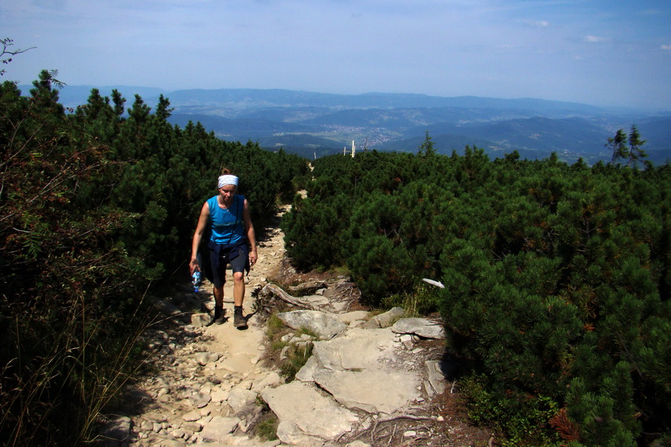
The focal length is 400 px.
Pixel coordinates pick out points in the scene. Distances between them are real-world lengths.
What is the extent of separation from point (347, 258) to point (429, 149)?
1238 cm

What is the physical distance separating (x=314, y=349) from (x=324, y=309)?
1562mm

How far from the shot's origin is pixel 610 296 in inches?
104

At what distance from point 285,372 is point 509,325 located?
2439 mm

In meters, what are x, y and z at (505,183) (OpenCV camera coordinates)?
(2.90, -0.68, 6.75)

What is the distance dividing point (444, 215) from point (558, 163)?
17.3ft

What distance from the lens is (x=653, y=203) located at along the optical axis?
3932mm

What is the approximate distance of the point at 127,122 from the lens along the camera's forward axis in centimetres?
707

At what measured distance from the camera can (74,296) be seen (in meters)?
2.93

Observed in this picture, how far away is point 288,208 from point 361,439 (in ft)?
37.2

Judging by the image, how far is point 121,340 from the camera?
3961 mm

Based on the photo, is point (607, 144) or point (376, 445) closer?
point (376, 445)

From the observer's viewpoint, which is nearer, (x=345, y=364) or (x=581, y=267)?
(x=581, y=267)

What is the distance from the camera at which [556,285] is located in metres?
3.20

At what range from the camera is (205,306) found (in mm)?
5891

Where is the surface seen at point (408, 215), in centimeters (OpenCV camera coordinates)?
(103, -11, 562)

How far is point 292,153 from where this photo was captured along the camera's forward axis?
1001 inches

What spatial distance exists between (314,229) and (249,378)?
353 centimetres

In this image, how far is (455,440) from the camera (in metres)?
2.76

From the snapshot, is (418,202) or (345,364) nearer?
(345,364)

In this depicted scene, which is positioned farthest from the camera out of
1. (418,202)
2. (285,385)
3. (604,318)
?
(418,202)

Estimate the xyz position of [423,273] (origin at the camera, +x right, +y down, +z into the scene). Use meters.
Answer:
(1.17, 0.66, 5.29)

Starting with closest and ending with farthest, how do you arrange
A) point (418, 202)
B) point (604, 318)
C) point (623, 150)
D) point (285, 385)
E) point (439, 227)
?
point (604, 318) → point (285, 385) → point (439, 227) → point (418, 202) → point (623, 150)
